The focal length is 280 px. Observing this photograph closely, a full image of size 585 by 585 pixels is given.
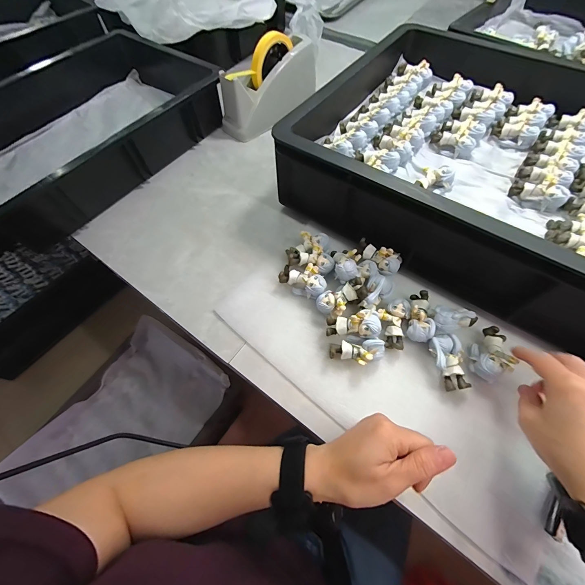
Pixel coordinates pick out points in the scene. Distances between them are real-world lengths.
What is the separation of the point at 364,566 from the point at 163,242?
1.828ft

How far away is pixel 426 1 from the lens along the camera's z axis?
0.803 m

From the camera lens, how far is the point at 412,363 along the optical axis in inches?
13.30

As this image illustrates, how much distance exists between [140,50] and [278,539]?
939 mm

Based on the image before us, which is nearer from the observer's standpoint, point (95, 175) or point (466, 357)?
point (466, 357)

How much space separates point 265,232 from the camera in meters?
0.441

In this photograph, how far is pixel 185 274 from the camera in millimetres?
407

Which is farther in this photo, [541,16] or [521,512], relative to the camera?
[541,16]

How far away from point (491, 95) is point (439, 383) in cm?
48.7

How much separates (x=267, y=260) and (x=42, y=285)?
45.61 inches

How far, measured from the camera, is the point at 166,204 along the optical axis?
473 millimetres

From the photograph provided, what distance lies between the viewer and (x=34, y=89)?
54.8 centimetres

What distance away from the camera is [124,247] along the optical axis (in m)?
0.433

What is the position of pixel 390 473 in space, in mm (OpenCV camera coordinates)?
(76, 141, 219)

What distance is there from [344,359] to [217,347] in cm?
15.8

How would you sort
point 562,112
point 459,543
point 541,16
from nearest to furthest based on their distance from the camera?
point 459,543, point 562,112, point 541,16

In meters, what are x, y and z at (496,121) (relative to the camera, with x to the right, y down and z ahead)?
(0.329, -0.276, 0.455)

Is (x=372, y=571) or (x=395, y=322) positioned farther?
(x=372, y=571)

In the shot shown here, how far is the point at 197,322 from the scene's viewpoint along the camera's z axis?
0.372m

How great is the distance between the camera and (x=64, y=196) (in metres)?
0.398

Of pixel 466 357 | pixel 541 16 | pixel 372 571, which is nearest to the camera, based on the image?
pixel 466 357

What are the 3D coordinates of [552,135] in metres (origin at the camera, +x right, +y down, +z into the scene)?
(0.390, -0.236, 0.423)

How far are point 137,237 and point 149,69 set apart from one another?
1.564ft
